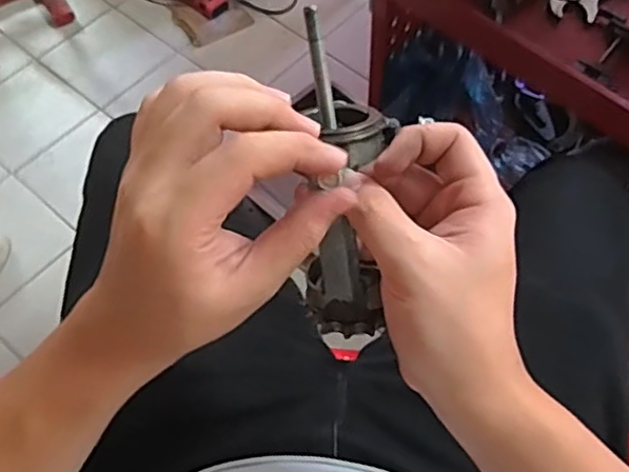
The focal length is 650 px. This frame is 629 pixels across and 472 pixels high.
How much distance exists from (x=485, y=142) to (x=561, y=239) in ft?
1.928

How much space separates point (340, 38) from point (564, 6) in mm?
510

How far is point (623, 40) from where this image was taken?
32.79 inches

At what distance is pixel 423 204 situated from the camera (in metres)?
0.292

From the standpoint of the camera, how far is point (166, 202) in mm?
237

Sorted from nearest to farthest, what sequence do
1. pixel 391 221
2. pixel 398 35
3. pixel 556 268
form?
1. pixel 391 221
2. pixel 556 268
3. pixel 398 35

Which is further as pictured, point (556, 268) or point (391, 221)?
point (556, 268)

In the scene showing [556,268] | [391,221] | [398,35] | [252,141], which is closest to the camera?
[252,141]

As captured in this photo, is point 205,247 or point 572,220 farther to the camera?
point 572,220

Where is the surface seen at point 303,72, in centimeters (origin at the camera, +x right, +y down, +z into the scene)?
(-2.1, -33.4, 131.5)

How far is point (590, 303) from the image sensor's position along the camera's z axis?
479 millimetres

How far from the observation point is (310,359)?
517 millimetres

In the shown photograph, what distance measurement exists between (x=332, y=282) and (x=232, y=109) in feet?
0.370

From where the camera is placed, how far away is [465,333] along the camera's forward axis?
9.97 inches

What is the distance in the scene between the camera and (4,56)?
1346 millimetres

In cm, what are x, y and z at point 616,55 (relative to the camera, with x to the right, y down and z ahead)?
(40.4, -24.2, 82.9)

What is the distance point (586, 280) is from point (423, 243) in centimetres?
28.1

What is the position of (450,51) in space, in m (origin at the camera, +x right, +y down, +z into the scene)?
(0.229, -0.311, 1.066)

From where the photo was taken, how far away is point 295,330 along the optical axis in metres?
0.549

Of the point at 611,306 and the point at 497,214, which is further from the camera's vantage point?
the point at 611,306

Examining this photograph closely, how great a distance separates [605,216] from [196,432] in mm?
367

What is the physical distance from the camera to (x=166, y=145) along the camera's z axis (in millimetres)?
246

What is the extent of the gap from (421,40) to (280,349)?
2.358 ft
